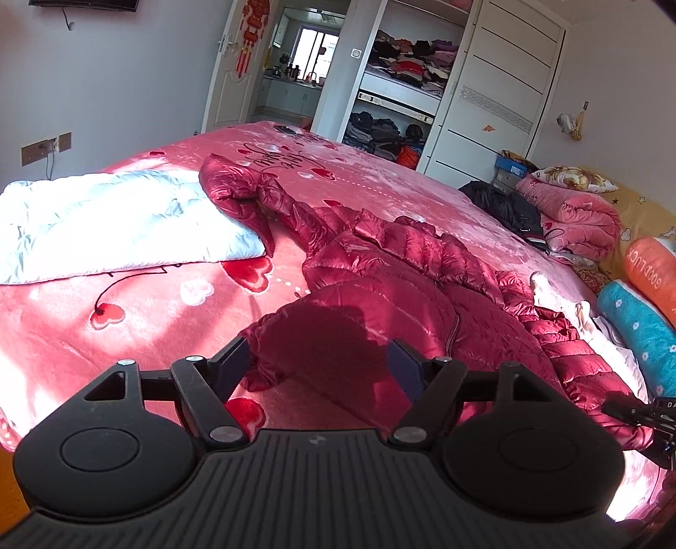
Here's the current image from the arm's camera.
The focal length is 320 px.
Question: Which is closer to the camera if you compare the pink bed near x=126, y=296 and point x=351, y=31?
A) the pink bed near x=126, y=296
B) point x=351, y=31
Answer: A

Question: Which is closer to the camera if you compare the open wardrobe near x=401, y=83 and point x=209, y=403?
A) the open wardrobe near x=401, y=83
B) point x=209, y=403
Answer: B

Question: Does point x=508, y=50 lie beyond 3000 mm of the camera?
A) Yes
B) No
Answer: B

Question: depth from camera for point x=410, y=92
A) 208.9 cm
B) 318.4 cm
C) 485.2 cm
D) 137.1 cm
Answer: A

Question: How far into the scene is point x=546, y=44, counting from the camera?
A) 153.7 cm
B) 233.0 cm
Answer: A

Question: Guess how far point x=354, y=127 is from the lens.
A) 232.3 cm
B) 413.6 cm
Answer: A

